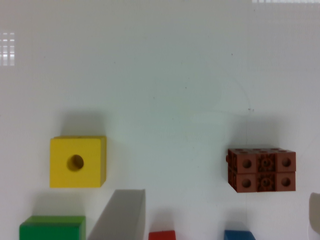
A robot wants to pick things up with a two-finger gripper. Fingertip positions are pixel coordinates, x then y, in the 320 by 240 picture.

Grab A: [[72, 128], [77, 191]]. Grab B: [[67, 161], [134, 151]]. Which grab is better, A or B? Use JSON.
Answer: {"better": "A", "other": "finger_hits_object"}

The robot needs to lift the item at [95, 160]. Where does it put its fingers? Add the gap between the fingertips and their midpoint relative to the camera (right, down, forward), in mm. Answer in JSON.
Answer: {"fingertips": [[46, 159], [116, 159]], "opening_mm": 73, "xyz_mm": [-84, 43, 326]}

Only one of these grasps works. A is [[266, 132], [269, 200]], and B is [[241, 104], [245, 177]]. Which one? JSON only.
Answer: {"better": "A", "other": "finger_hits_object"}

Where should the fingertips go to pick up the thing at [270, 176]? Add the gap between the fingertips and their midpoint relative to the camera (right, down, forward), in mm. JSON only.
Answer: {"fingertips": [[256, 138], [257, 195]], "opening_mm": 60, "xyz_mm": [101, 50, 324]}

